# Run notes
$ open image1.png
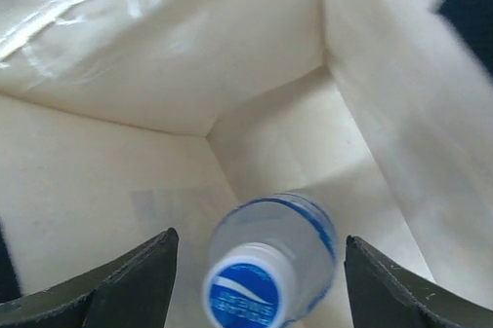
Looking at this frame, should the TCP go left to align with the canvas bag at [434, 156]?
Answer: No.
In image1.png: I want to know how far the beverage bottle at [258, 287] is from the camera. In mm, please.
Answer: 127 mm.
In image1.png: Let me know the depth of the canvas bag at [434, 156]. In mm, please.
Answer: 184 mm.
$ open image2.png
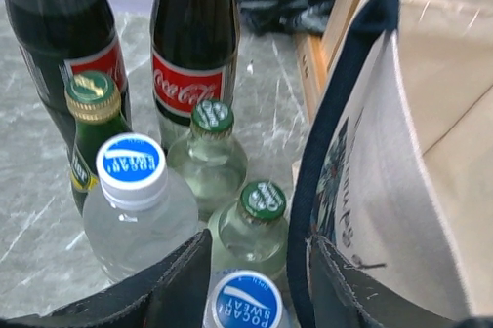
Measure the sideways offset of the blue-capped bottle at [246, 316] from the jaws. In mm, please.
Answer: Left by 5 mm.
